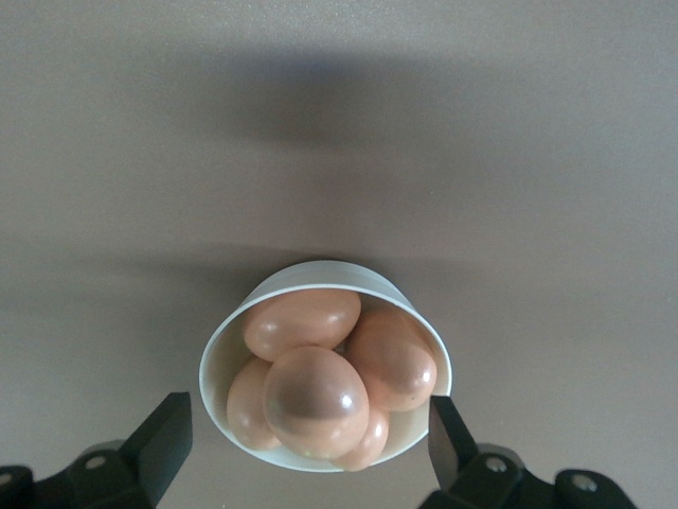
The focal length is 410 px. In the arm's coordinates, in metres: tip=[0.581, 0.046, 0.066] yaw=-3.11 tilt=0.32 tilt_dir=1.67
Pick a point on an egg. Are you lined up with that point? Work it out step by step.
Egg: pixel (316, 405)
Going straight down, the gripper lands at: (314, 399)
Gap right in the picture ~ 0.000 m
Gap up in the picture ~ -0.003 m
Picture right, in the arm's axes = (cos(yaw), sin(yaw)) = (cos(-3.11), sin(-3.11)) = (-1.000, -0.032)
Picture up, in the arm's axes = (-sin(yaw), cos(yaw)) = (0.032, -1.000)
Move = gap right * picture right + gap up * picture up = 0.000 * (-1.000, -0.032) + (-0.003) * (0.032, -1.000) = (0.000, 0.003) m
Goal = tip + move = (0.581, 0.046) + (0.000, 0.003) = (0.581, 0.049) m
Distance to move = sqrt(0.000**2 + 0.003**2) = 0.003 m
Lined up (within 0.02 m)? 0.003 < 0.02, so yes
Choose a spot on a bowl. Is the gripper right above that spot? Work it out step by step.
Bowl: pixel (225, 355)
Going straight down, the gripper lands at: (314, 399)
Gap right in the picture ~ -0.046 m
Gap up in the picture ~ -0.008 m, ignoring height (the point only appears above the landing spot because of the viewpoint)
Picture right, in the arm's axes = (cos(yaw), sin(yaw)) = (cos(-3.11), sin(-3.11)) = (-1.000, -0.032)
Picture up, in the arm's axes = (-sin(yaw), cos(yaw)) = (0.032, -1.000)
Move = gap right * picture right + gap up * picture up = -0.046 * (-1.000, -0.032) + (-0.008) * (0.032, -1.000) = (0.046, 0.009) m
Goal = tip + move = (0.581, 0.046) + (0.046, 0.009) = (0.627, 0.055) m
Distance to move = sqrt(0.046**2 + 0.009**2) = 0.047 m
Lined up (within 0.02 m)? 0.047 >= 0.02, so no
